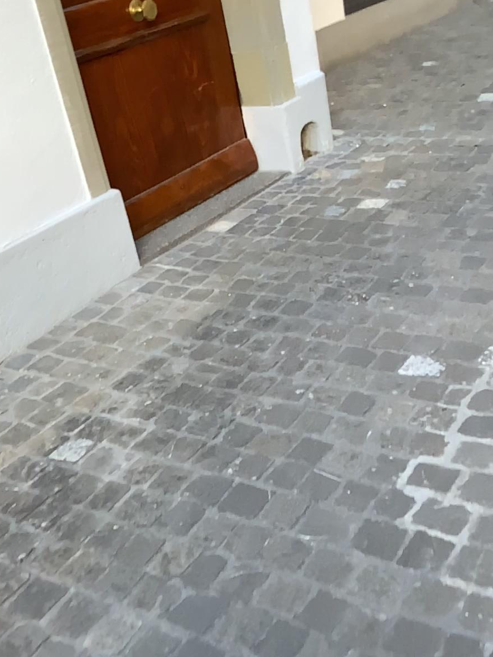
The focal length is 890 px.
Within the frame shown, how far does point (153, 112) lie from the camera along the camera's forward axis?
3540 millimetres

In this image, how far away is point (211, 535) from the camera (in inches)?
75.3

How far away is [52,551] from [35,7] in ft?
5.67

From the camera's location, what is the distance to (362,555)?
1.76 meters

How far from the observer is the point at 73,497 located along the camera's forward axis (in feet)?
7.00

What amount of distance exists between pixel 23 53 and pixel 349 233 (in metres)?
1.27

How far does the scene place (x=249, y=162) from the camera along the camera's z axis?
406 cm

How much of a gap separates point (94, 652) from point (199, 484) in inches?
20.1

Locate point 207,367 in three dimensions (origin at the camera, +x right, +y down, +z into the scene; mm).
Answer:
(-112, 113, 2567)

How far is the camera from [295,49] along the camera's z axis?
3947mm

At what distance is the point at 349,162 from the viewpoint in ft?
13.1

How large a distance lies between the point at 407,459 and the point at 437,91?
3241mm

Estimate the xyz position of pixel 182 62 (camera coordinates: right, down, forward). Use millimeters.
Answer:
(-260, -1087, 3662)

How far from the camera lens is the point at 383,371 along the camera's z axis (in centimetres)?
237

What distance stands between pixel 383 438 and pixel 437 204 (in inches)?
59.3

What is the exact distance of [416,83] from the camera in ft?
16.4

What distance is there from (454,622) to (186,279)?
1820 millimetres

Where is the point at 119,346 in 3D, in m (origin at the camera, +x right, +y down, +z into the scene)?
(-0.40, 0.06, 2.79)
